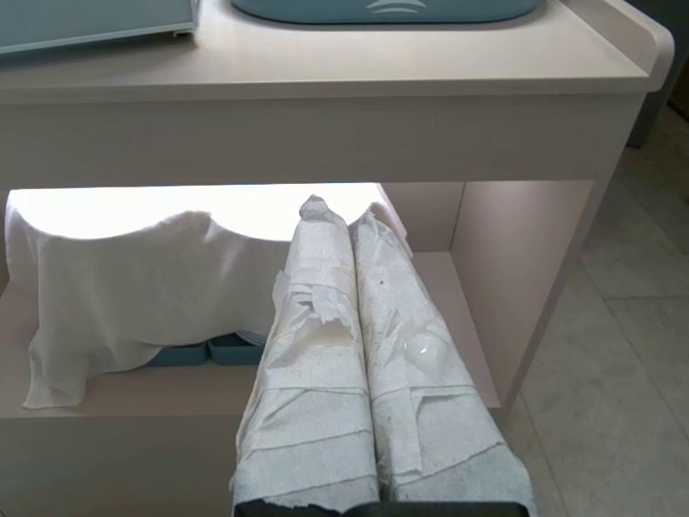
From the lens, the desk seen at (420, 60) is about 505 mm away.
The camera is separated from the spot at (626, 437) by 1266 mm.
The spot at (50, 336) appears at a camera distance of 760 mm.
